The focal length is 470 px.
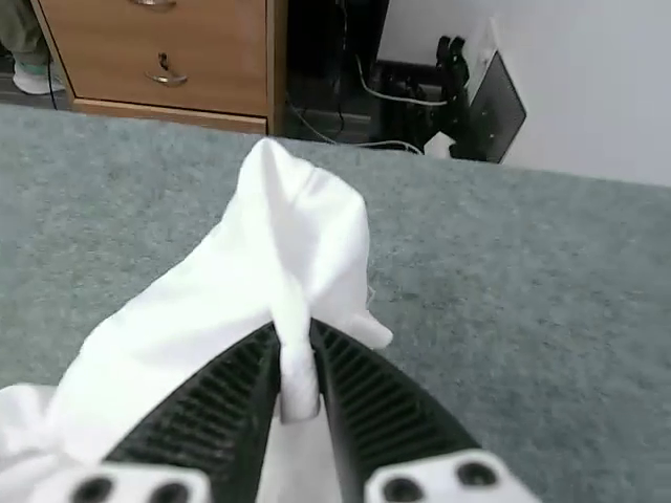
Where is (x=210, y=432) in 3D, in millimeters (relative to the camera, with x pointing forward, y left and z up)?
(88, 22, -35)

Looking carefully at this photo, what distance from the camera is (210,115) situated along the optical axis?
1087mm

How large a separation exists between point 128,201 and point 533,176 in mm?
347

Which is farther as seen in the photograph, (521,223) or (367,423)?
(521,223)

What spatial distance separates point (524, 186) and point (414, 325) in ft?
0.57

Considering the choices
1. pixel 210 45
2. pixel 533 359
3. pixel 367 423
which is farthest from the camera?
pixel 210 45

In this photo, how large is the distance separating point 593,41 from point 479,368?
1.861 ft

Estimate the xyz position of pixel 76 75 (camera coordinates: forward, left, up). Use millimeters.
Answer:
(1020, 540, 360)

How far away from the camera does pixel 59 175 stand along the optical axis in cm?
40.3

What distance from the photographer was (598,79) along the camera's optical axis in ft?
2.13

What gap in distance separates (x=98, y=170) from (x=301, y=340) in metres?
0.35

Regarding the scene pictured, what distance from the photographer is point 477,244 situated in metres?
0.38

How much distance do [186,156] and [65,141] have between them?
0.11 meters

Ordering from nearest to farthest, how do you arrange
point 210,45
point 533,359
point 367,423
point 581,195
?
1. point 367,423
2. point 533,359
3. point 581,195
4. point 210,45

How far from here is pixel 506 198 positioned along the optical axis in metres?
0.41

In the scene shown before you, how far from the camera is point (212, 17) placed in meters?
0.89

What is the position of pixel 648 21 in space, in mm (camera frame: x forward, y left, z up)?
(556, -374, 262)

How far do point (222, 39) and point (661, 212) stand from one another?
2.650ft

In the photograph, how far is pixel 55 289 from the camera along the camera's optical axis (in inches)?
13.47

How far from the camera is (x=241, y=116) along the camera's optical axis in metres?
1.09

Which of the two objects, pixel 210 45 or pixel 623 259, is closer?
pixel 623 259

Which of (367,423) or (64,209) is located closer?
(367,423)

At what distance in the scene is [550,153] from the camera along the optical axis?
0.76 m
